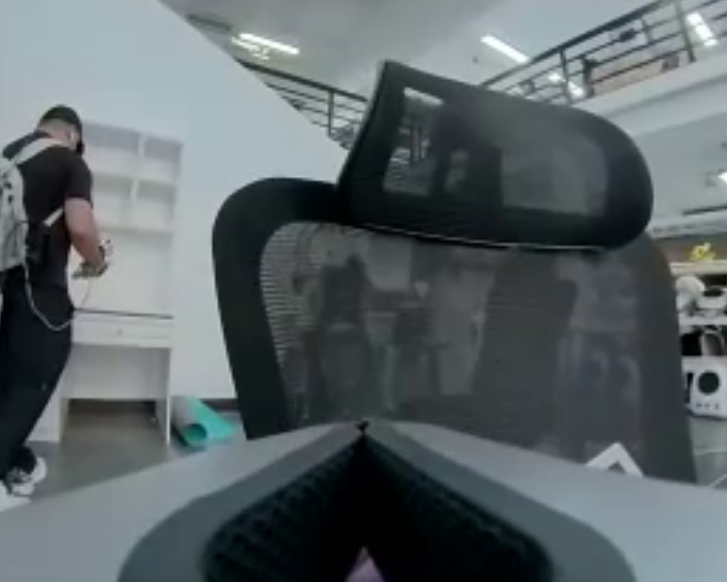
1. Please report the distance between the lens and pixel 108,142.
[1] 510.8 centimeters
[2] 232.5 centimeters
[2]
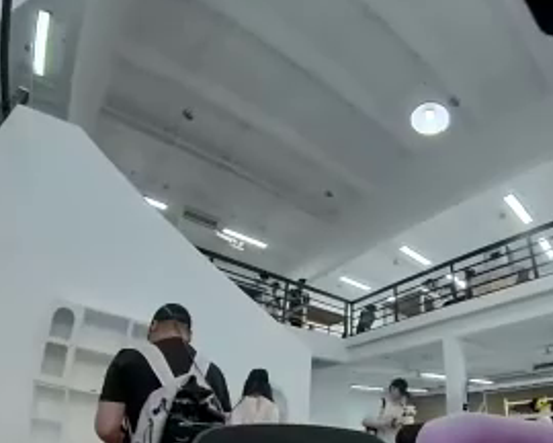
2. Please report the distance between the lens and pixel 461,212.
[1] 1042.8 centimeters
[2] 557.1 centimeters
[2]
